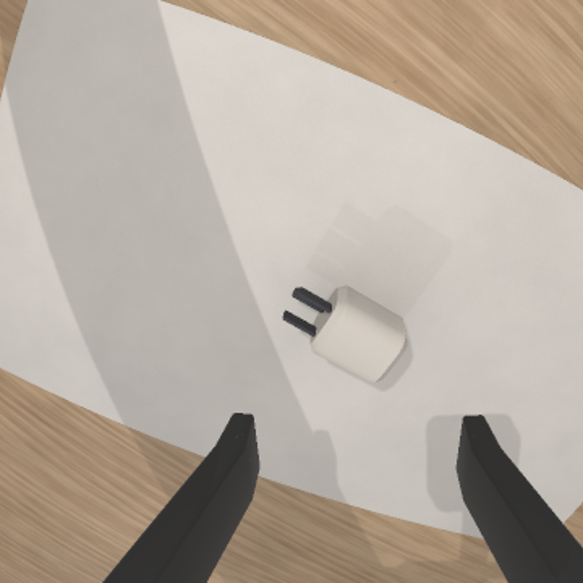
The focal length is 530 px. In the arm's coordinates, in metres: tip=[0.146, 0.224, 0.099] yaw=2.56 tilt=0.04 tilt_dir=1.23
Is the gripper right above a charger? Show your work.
Charger: pixel (352, 332)
Going straight down, the gripper lands at: (357, 352)
Offset right in the picture ≈ -0.002 m
Offset up in the picture ≈ 0.009 m
Picture right, in the arm's axes = (cos(yaw), sin(yaw)) = (cos(2.56), sin(2.56)) = (-0.836, 0.549)
Picture up, in the arm's axes = (-sin(yaw), cos(yaw)) = (-0.549, -0.836)
Move = offset right · picture right + offset up · picture up = -0.002 · (-0.836, 0.549) + 0.009 · (-0.549, -0.836) = (-0.003, -0.009) m
Target = tip + move = (0.146, 0.224) + (-0.003, -0.009) = (0.143, 0.215) m
Distance to move = √((-0.003)² + (-0.009)²) = 0.009 m
Lined up (within 0.02 m)? 0.009 < 0.02, so yes
